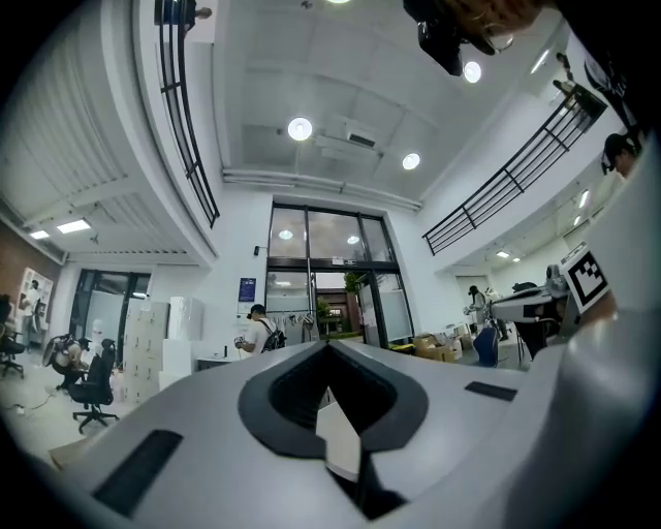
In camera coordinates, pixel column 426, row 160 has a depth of 129.0 inches.
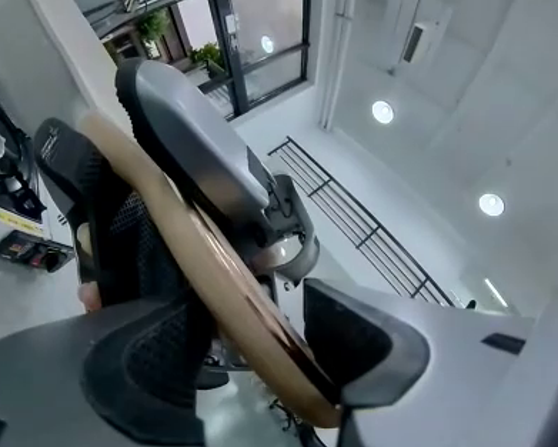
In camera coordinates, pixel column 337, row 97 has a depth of 169.2 inches.
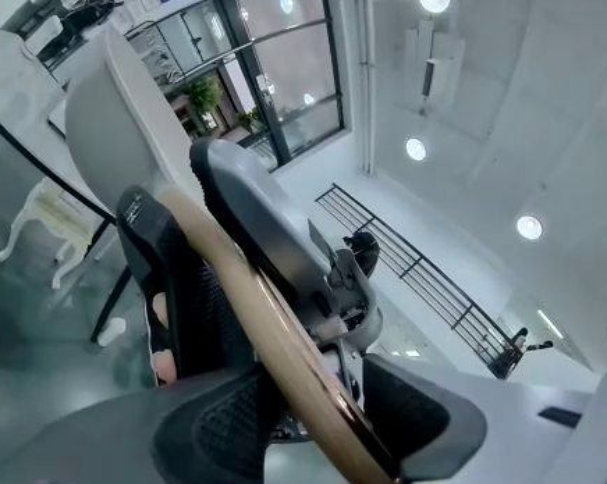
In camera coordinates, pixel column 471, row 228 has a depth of 150.5 inches.
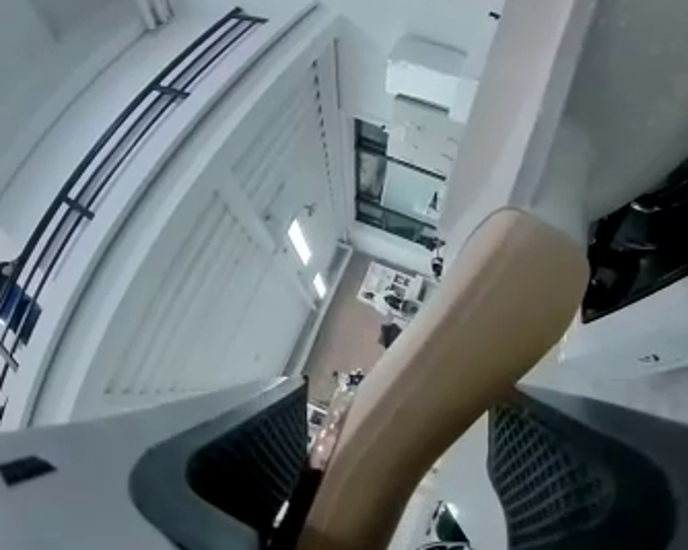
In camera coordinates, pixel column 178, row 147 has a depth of 73.6 inches.
